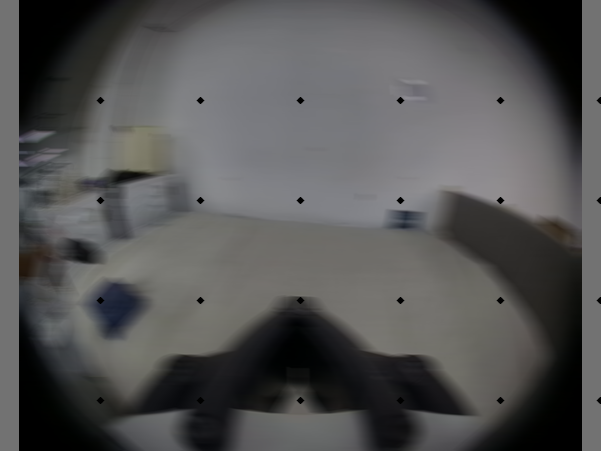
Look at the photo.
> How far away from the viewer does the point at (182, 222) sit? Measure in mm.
945 mm
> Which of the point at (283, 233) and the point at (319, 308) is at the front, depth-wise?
The point at (319, 308)
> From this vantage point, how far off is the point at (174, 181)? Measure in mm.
1320 mm
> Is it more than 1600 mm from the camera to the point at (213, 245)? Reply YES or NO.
NO
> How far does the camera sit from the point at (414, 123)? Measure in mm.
787 mm
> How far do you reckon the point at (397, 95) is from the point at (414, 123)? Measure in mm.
218 mm
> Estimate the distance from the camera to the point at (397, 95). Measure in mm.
743 mm
